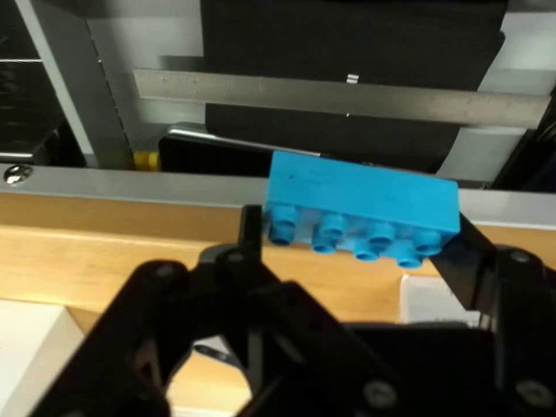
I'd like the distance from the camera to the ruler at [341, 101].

32 centimeters

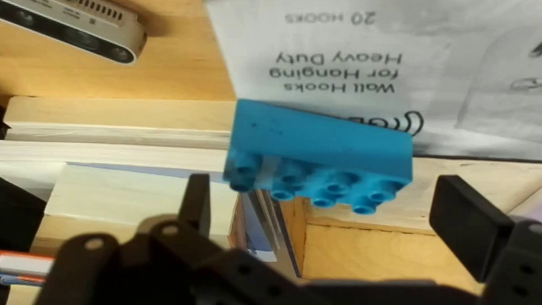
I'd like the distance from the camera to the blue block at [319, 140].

15 centimeters

